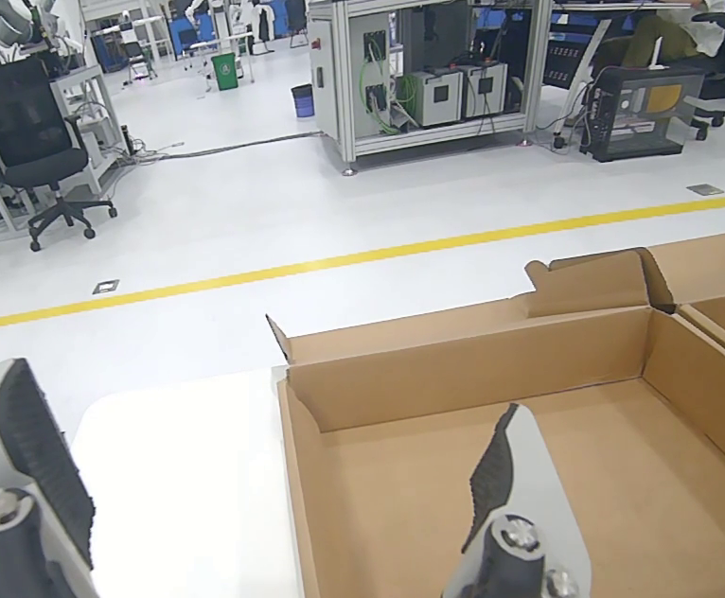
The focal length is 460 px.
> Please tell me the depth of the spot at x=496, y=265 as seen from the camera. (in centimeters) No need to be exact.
208 centimeters.
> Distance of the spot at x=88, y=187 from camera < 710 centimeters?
Yes.
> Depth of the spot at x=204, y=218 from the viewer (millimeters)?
2753 millimeters.
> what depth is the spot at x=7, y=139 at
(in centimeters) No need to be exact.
256 centimeters.
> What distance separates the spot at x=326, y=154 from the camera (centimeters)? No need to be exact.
347 centimeters.
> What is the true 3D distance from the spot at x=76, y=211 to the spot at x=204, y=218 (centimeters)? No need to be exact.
92 centimeters.
